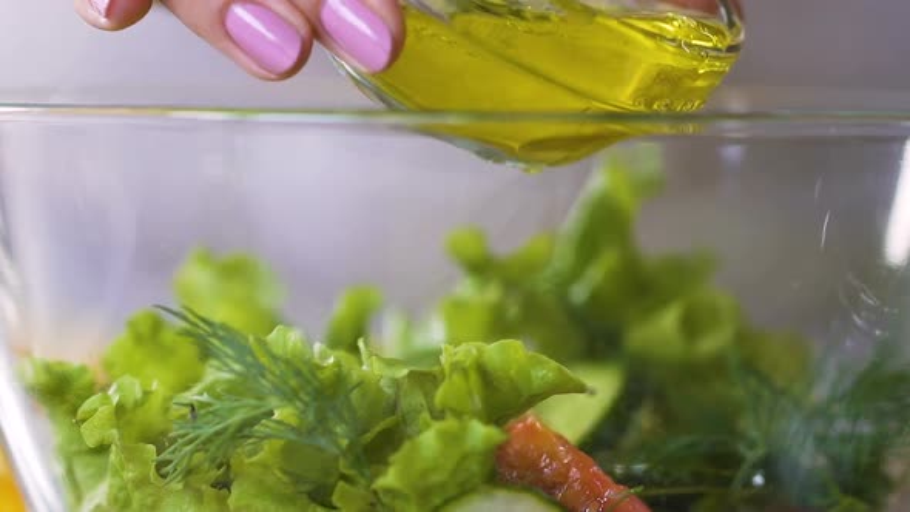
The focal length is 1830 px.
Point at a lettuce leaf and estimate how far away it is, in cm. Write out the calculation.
Location: (498, 380)
Edge pixels: (440, 384), (583, 383)
Size in the image = √((583 - 440)² + (384 - 383)²) = 143 px
Actual size ≈ 2.6 cm
Distance = focal length · actual size / size in the image = 1830 · 2.6 / 143 = 33.3 cm
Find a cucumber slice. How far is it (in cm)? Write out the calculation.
Location: (583, 406)
Edge pixels: (554, 429), (620, 367)
Size in the image = √((620 - 554)² + (429 - 367)²) = 91 px
Actual size ≈ 1.9 cm
Distance = focal length · actual size / size in the image = 1830 · 1.9 / 91 = 38.2 cm
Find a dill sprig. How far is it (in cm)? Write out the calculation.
Location: (261, 404)
Edge pixels: (192, 397), (358, 426)
Size in the image = √((358 - 192)² + (426 - 397)²) = 169 px
Actual size ≈ 3.1 cm
Distance = focal length · actual size / size in the image = 1830 · 3.1 / 169 = 33.6 cm
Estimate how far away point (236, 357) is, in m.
0.341
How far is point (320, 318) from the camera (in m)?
0.373
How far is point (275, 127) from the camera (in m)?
0.336
